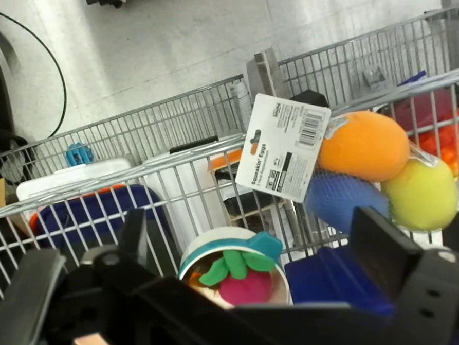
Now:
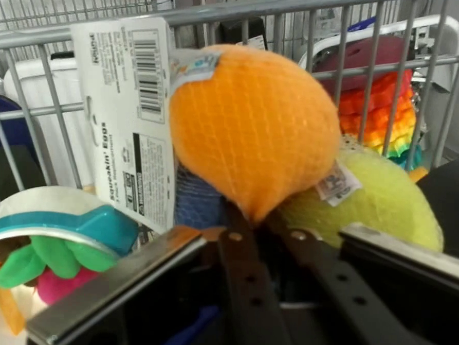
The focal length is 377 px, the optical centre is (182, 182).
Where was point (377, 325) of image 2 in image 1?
on the gripper
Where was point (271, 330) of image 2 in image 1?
on the gripper
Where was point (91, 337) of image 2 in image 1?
on the gripper
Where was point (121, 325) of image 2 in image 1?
on the gripper
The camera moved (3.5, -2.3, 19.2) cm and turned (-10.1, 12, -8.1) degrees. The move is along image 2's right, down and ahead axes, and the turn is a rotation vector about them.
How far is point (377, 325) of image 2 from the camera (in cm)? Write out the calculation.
Same point in image 1: it moves with the camera, so can't triangulate
Depth ≈ 7.8 cm
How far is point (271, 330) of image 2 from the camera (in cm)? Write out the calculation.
Same point in image 1: it moves with the camera, so can't triangulate
Depth ≈ 7.6 cm
